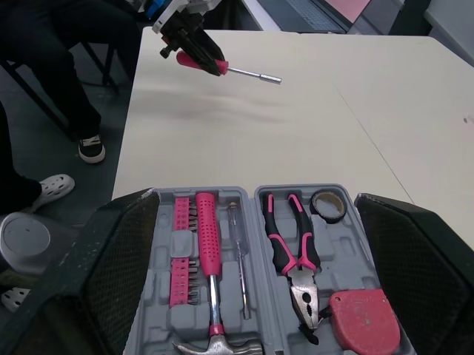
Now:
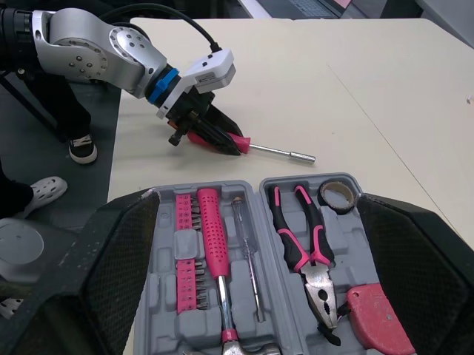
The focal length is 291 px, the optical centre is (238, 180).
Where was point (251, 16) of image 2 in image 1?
[261, 28]
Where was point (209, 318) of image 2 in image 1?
[198, 313]
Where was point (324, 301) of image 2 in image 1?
[307, 303]
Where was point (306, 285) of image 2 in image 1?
[292, 287]
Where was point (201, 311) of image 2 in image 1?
[192, 306]
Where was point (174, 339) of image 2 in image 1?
[165, 330]
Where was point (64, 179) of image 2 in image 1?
[72, 177]
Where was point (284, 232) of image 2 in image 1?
[274, 237]
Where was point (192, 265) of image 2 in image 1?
[186, 264]
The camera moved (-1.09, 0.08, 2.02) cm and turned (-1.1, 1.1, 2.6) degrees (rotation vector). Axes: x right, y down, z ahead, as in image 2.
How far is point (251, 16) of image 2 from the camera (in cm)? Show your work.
In image 1: (261, 28)
Lens distortion: small
Without the rotation = (261, 28) rotated by (1.1, -1.1, -2.6) degrees = (248, 20)
Disparity in y = 20 - 16 = 4 px, too small to triangulate
Depth ~ 93.3 cm
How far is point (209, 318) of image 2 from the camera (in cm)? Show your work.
In image 1: (198, 313)
Lens distortion: small
Without the rotation = (198, 313) rotated by (1.1, -1.1, -2.6) degrees = (199, 308)
Disparity in x = 199 - 209 = -10 px
Pixels from centre = 199 - 238 = -39 px
Depth = (focal length * move right - pixels from centre * move ahead) / disparity = (291 * (-1.09) - (-39) * 2.02) / (-10) = (-317.19 - (-78.78)) / (-10) = -238.41 / (-10) = 23.8 cm
